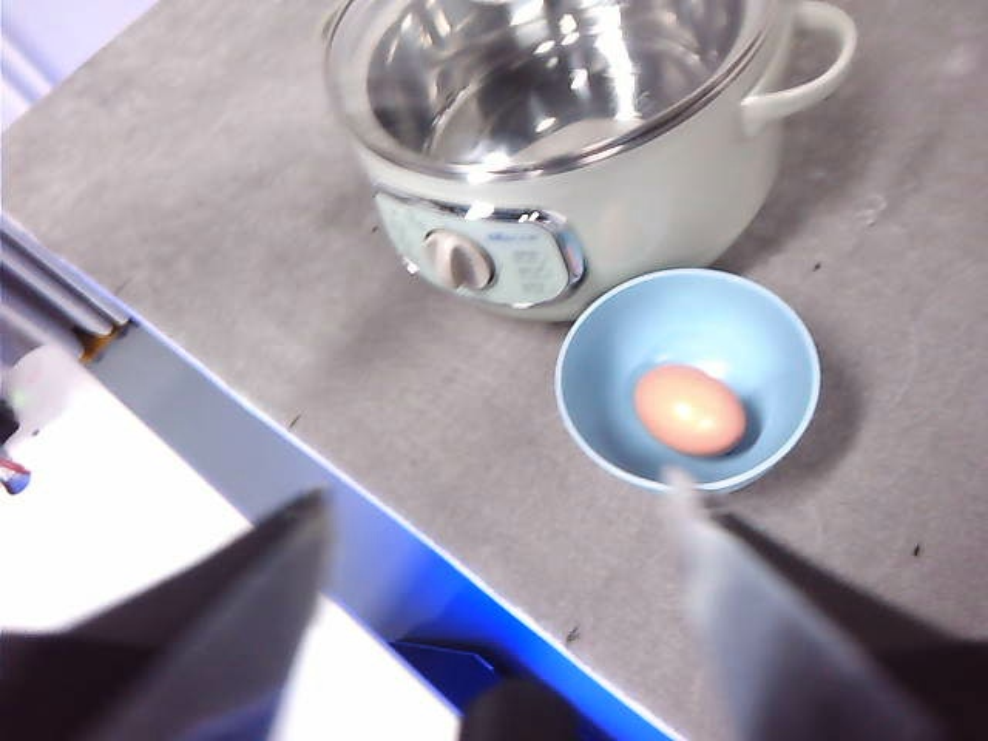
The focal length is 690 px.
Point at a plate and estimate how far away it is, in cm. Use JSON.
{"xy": [595, 417], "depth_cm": 36.1}
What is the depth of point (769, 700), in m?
0.095
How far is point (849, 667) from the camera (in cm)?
7.8
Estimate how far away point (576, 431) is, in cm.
33.0
